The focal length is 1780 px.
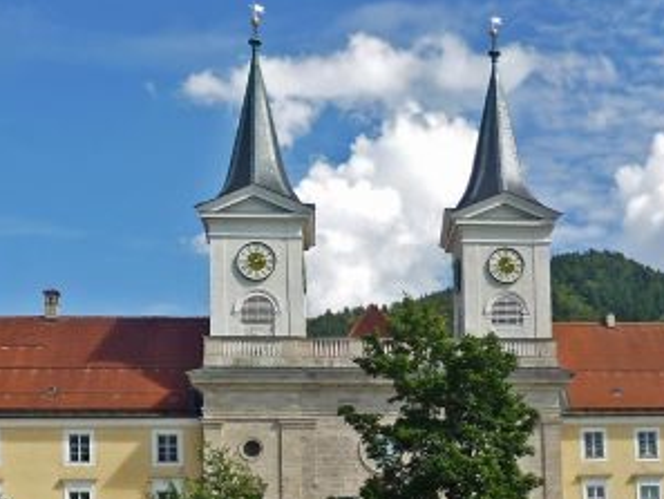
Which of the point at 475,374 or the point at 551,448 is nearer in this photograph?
the point at 475,374

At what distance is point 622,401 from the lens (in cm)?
6761

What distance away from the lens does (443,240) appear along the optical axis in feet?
230

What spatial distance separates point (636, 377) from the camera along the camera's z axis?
69190 mm

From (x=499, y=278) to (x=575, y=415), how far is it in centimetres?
617

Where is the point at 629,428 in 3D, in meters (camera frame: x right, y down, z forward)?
(11.42, 6.87, 67.49)

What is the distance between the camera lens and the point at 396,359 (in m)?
46.0

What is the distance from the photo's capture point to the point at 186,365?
2658 inches

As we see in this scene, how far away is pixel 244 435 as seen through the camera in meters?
63.3

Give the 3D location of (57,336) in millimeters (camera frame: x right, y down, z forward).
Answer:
(-10379, 3341, 69062)

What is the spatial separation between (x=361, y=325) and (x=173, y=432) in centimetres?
1124

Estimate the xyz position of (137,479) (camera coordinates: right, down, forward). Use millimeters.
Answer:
(-6901, 8252, 64446)

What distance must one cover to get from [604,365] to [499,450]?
25441 millimetres

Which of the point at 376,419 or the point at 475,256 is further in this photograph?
the point at 475,256

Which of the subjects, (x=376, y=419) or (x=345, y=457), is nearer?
(x=376, y=419)

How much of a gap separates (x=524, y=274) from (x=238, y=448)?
12.4 metres

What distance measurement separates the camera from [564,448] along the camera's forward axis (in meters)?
67.1

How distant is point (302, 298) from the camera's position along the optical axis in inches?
2559

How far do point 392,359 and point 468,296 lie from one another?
2022 cm

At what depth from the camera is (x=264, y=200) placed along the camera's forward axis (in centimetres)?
6545

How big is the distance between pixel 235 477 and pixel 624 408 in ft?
69.8
